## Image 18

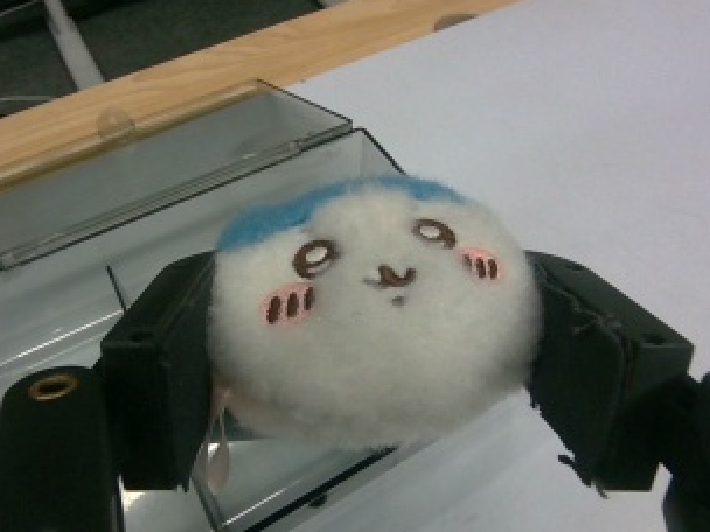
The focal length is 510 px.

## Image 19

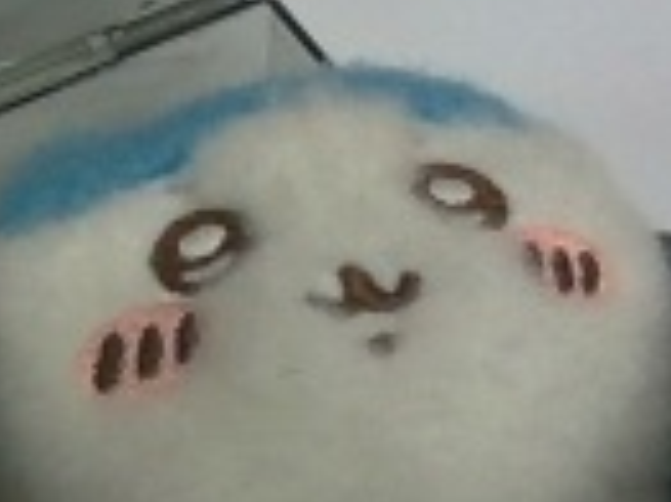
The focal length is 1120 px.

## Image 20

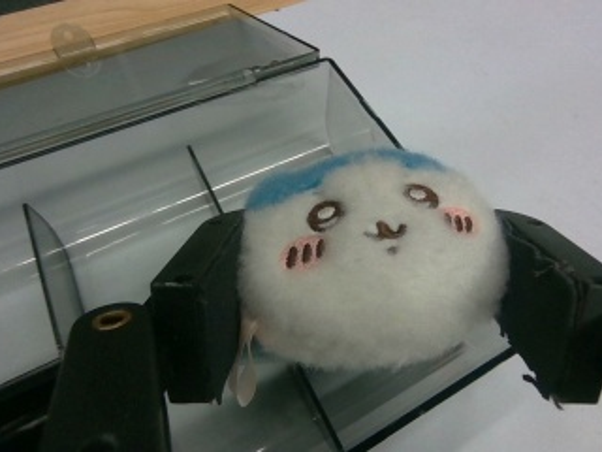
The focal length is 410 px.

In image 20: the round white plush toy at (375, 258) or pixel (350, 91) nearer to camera The round white plush toy at (375, 258).
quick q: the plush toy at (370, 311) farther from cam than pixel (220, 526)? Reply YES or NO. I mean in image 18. NO.
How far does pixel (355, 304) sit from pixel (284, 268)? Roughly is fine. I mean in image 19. 5 millimeters.
